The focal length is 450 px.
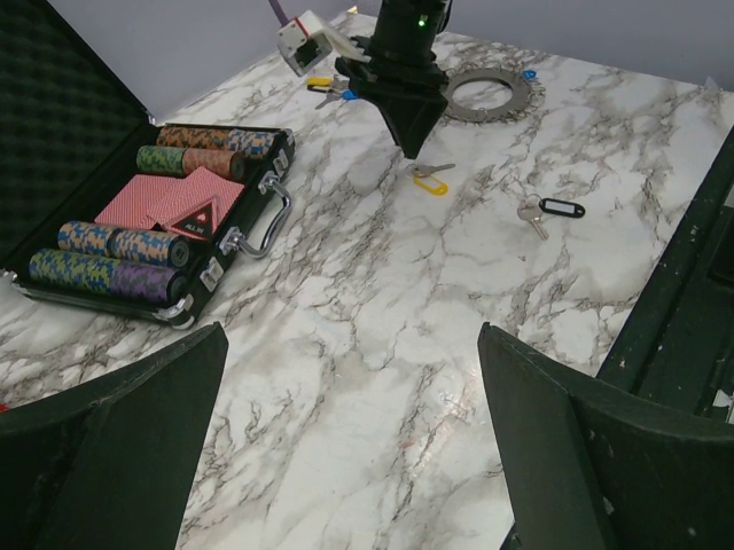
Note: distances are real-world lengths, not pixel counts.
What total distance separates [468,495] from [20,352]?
17.64 inches

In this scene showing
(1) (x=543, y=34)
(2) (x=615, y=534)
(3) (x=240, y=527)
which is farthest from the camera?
(1) (x=543, y=34)

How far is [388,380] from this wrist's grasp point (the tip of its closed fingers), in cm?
24.4

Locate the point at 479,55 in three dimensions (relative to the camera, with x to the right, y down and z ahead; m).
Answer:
(0.179, -0.367, 0.726)

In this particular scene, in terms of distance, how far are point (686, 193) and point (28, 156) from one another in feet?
2.413

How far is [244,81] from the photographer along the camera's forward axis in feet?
2.493

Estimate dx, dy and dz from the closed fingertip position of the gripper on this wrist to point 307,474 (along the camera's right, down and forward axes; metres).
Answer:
(-0.041, 0.130, 0.192)

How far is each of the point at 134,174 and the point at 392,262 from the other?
36.5 centimetres

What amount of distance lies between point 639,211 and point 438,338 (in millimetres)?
268

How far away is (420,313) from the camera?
423 mm

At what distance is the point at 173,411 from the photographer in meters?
0.110

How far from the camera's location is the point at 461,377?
1.241 ft

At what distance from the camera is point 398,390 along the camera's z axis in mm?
377

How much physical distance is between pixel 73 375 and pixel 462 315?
1.219 ft

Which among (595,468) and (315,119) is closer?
(595,468)

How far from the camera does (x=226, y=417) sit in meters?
0.378

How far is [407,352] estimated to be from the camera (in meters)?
0.399

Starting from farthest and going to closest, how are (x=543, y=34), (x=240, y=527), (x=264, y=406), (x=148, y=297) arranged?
(x=543, y=34)
(x=148, y=297)
(x=264, y=406)
(x=240, y=527)

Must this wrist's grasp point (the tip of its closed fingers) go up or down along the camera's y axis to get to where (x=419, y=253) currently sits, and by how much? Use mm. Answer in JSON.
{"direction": "up", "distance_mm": 47}

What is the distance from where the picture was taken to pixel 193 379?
0.122 metres

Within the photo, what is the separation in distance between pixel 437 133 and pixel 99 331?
1.534ft

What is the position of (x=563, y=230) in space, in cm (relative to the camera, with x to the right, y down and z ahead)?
(20.3, -5.2, 46.9)

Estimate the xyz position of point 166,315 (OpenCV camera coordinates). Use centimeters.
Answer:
(-18.7, 3.2, 41.2)

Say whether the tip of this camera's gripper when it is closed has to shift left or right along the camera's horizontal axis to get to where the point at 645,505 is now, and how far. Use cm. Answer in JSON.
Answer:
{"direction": "right", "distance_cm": 4.4}

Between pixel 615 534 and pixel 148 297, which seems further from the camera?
pixel 148 297

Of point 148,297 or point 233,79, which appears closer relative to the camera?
point 148,297

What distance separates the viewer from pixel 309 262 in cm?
48.0
